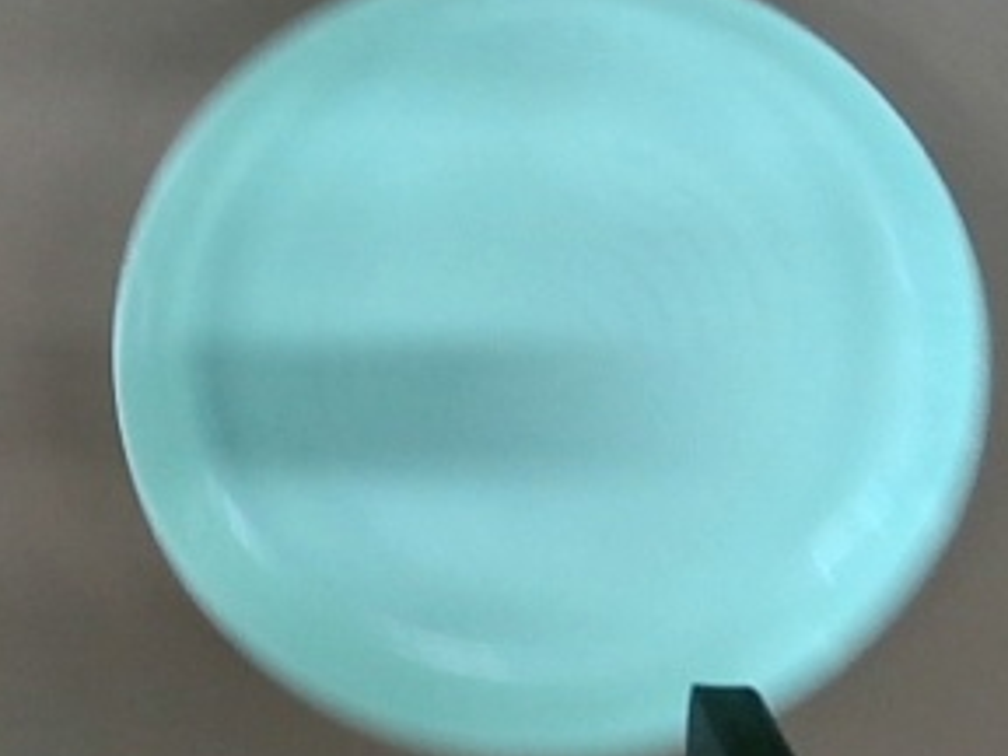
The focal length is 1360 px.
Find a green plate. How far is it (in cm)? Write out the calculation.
Pixel: (554, 355)
Endpoints: (113, 358), (988, 358)
Size in pixels = 988 − 113 = 875 px
Physical size ≈ 19.0 cm
Distance from the camera = focal length × physical size / size in pixels = 1360 × 19.0 / 875 = 29.5 cm
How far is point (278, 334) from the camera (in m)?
0.311
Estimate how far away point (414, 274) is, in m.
0.306
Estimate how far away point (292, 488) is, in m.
0.320
